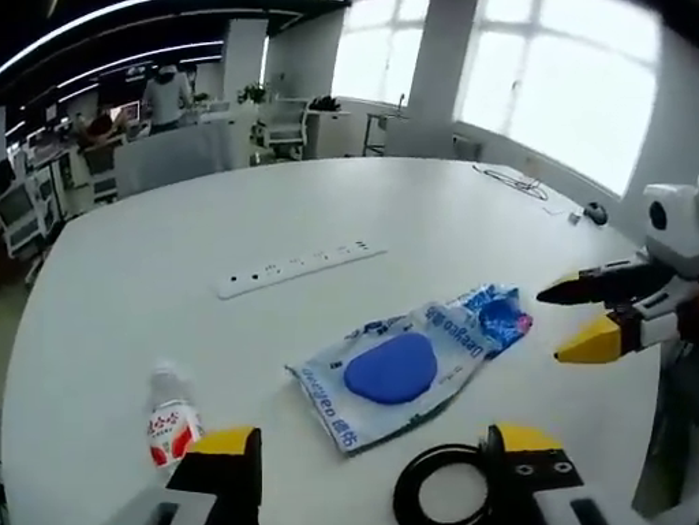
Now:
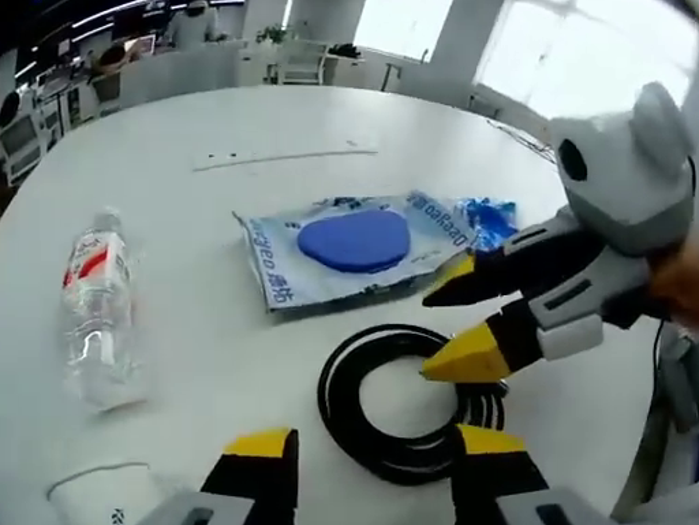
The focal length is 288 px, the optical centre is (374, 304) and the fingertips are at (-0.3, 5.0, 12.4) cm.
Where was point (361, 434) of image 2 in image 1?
out of view
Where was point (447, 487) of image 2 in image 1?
out of view
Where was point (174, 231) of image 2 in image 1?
[226, 378]
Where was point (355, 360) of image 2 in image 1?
[413, 474]
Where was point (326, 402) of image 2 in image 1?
[396, 509]
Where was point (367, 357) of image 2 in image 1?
[422, 470]
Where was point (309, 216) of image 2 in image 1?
[346, 351]
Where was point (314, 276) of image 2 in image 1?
[368, 415]
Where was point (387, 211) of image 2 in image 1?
[411, 332]
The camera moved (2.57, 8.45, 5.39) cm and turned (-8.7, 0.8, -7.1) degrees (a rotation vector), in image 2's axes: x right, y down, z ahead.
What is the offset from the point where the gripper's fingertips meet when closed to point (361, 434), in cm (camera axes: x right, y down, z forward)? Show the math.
In image 1: out of view, so can't triangulate
Depth ≈ 15.6 cm
Right of the camera ≈ -0.8 cm
Down from the camera ≈ 7.6 cm
Offset = (right, down, depth) - fingertips = (-0.8, 7.6, 15.6) - (-0.3, 5.0, 12.4) = (-0.5, 2.6, 3.2) cm
If I closed now, would that point be between the fingertips? no
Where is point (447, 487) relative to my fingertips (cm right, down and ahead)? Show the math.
In image 1: out of view, so can't triangulate
Depth ≈ 15.0 cm
Right of the camera ≈ 4.5 cm
Down from the camera ≈ 11.5 cm
Offset = (right, down, depth) - fingertips = (4.5, 11.5, 15.0) - (-0.3, 5.0, 12.4) = (4.8, 6.5, 2.6) cm
If I closed now, would that point be between the fingertips? no
